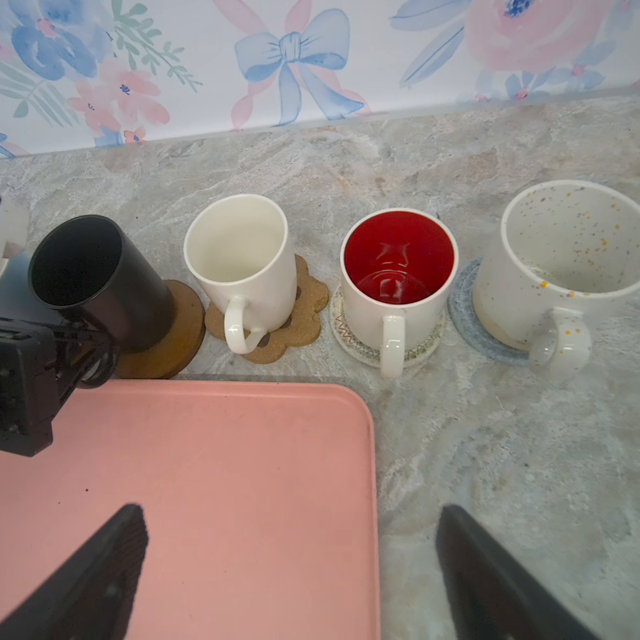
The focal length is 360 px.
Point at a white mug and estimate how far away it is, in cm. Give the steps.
Location: (362, 317)
Endpoints: (399, 208), (399, 374)
Size in pixels = 374 − 208 = 166 px
Actual size ≈ 12.3 cm
Depth = focal length × actual size / size in pixels = 360 × 12.3 / 166 = 26.7 cm
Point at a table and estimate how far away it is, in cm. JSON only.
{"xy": [582, 470], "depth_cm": 25.7}
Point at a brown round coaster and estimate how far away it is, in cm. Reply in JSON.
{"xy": [172, 337], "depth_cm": 35.7}
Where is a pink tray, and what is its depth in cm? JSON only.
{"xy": [194, 470], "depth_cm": 30.2}
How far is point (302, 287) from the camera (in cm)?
36.3
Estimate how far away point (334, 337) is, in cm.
34.0
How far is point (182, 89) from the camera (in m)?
0.496
